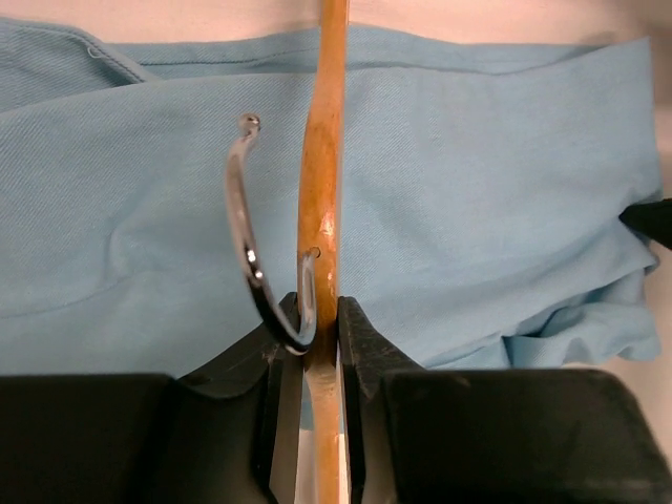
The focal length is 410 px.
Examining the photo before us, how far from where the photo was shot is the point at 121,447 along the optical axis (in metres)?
0.031

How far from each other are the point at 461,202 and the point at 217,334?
18.1cm

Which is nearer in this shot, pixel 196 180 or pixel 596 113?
pixel 196 180

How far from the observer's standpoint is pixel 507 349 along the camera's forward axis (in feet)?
1.051

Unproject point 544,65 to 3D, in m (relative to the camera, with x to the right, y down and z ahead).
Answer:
(0.158, -0.148, 0.313)

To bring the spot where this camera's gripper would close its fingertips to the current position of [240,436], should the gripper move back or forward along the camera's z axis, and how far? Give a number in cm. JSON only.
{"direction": "back", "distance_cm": 9.8}

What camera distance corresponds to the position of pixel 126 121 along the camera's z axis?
213 millimetres

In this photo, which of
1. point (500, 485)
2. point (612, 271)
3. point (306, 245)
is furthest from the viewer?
point (612, 271)

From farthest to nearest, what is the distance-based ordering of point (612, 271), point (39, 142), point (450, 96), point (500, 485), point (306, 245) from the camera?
point (612, 271), point (450, 96), point (39, 142), point (306, 245), point (500, 485)

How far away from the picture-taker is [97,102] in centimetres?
21.0

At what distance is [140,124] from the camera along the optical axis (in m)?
0.216

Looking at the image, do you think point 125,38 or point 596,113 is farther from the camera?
point 596,113

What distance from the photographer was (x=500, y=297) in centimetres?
30.4

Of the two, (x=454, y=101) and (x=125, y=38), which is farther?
(x=454, y=101)

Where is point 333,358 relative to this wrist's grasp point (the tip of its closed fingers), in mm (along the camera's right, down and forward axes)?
(4, 17, -12)

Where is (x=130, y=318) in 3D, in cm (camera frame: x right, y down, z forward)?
(-10.8, 3.1, 21.1)

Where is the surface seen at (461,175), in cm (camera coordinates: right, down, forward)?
(8.5, -5.7, 28.6)

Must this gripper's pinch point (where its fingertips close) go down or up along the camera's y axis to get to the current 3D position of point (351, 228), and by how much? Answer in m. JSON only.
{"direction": "up", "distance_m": 0.035}

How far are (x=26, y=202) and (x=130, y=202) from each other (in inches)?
1.86

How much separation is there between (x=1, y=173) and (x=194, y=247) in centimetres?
9.6

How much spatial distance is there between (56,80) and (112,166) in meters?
0.059

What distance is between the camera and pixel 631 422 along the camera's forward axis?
0.032m

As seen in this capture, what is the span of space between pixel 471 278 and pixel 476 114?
0.118m

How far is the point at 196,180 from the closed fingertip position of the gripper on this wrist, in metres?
0.119

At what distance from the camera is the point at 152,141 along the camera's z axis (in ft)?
0.719

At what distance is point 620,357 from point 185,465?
0.426 meters

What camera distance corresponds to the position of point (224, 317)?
0.227m
